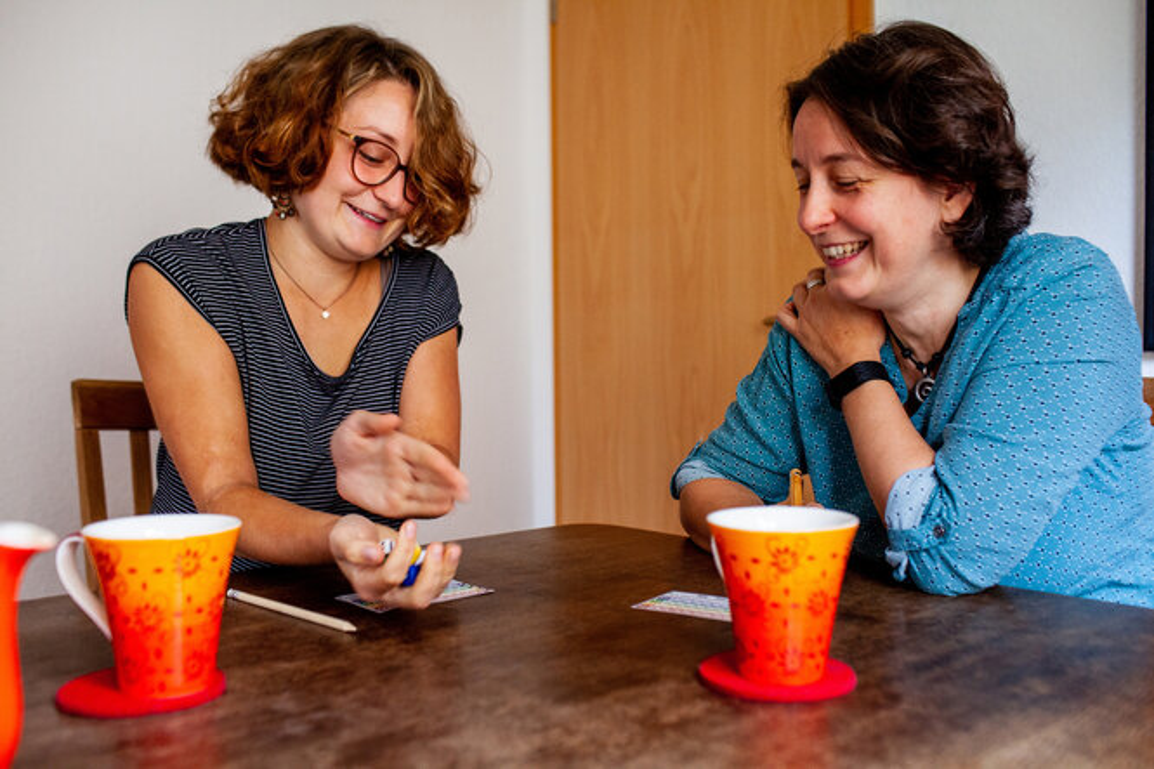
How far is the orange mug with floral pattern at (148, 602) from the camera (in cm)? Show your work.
Opposite edges: (149, 514), (149, 704)
Actual size ≈ 11.7 cm
Size in the image = 704 − 514 = 190 px
Focal length ≈ 990 px
Distance from the camera = focal length × actual size / size in the image = 990 × 11.7 / 190 = 61.0 cm
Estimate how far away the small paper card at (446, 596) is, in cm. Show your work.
Opposite edges: (352, 606), (490, 588)
Actual size ≈ 12.9 cm
Size in the image = √((490 − 352)² + (606 − 588)²) = 139 px
Distance from the camera = focal length × actual size / size in the image = 990 × 12.9 / 139 = 91.9 cm
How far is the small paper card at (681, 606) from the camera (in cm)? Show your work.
Opposite edges: (632, 605), (731, 616)
Actual size ≈ 8.6 cm
Size in the image = √((731 − 632)² + (616 − 605)²) = 100 px
Distance from the camera = focal length × actual size / size in the image = 990 × 8.6 / 100 = 85.1 cm
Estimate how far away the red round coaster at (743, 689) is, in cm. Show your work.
Opposite edges: (698, 675), (857, 684)
Actual size ≈ 10.1 cm
Size in the image = √((857 − 698)² + (684 − 675)²) = 159 px
Distance from the camera = focal length × actual size / size in the image = 990 × 10.1 / 159 = 62.9 cm
